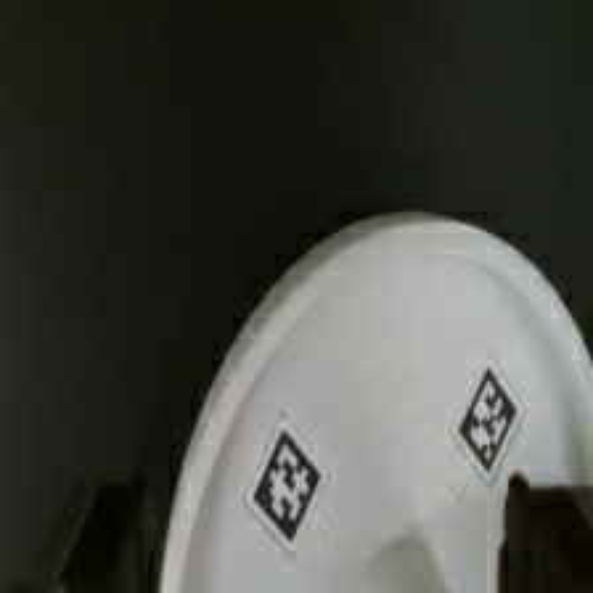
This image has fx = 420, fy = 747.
depth check: the point at <19, 544> vs the point at <557, 176>, which is farther
Reply in plain English. Probably the point at <557, 176>.
In three-dimensional space, how far apart are the point at <144, 51> and the point at <271, 91>? Reply in plain English. They're about 4.4 cm apart.
How far into the scene is the point at <6, 133>, counting from the camera? Reply in plain English. About 13.8 cm.
How much distance lies between the point at <173, 438> and the point at <19, 544>, point to point? Reply in plain English. Around 5.9 cm, point to point.
What's the camera depth reading for the point at <144, 51>? Reply in plain English. 14.4 cm from the camera.
